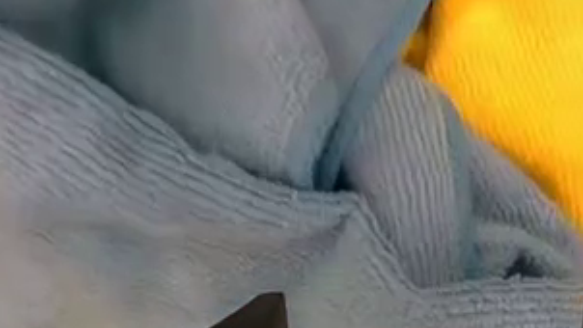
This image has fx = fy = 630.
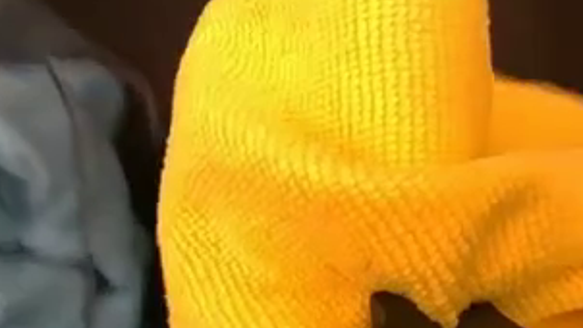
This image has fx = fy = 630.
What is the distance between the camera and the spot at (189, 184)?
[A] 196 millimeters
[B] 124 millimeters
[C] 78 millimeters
B
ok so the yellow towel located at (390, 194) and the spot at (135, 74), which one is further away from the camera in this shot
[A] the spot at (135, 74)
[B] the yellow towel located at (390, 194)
A
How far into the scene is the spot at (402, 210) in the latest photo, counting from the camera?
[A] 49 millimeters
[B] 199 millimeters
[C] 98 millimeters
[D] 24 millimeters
C
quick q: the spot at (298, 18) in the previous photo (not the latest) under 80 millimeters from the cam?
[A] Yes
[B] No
B
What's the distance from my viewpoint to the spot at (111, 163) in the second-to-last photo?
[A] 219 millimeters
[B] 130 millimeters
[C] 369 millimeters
B
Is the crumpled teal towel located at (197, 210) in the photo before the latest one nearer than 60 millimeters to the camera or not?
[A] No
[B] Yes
A
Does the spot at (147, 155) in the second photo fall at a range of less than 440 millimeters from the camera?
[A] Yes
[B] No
A
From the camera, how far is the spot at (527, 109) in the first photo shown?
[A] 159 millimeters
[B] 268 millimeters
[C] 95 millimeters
A
